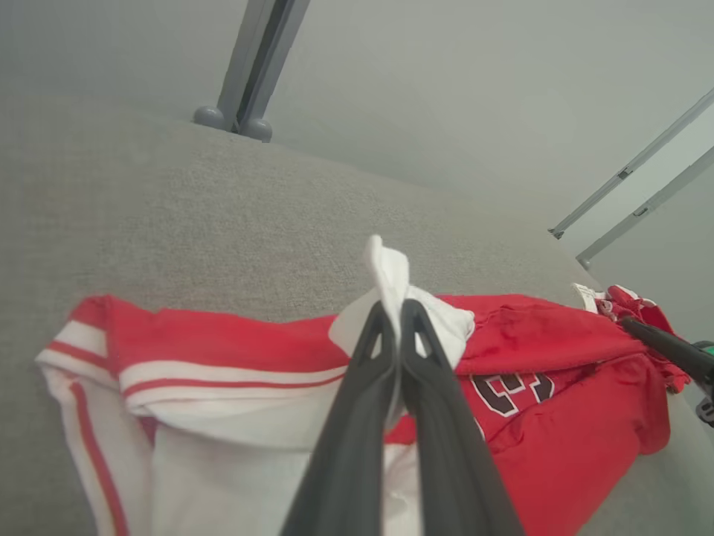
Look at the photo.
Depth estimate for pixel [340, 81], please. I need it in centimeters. 62.3cm
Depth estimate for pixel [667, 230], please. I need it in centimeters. 91.0cm
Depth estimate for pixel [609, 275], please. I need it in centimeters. 103.5cm
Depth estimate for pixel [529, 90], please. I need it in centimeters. 72.7cm
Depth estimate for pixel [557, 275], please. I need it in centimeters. 50.3cm
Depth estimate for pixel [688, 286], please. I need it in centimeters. 85.1cm
